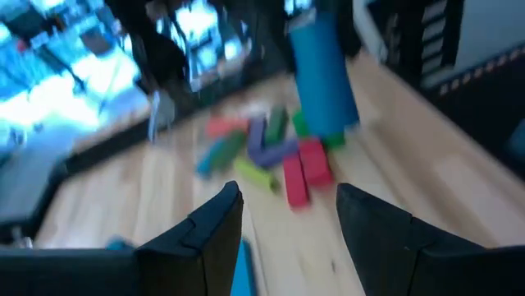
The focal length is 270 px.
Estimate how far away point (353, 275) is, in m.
0.260
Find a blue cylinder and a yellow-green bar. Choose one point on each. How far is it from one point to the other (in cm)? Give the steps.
Blue cylinder: at (329, 107), depth ≈ 14.2 cm
Yellow-green bar: at (256, 173), depth ≈ 36.4 cm
Difference in the image plane ≈ 7.2 cm
Depth difference = 36.4 - 14.2 = 22.2 cm
Straight-line distance = sqrt(difference in the image plane^2 + depth difference^2) = sqrt(7.2^2 + 22.2^2) = 23.3 cm
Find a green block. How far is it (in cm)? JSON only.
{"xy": [276, 128], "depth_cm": 41.4}
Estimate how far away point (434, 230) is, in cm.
6.6
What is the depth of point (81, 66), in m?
3.888
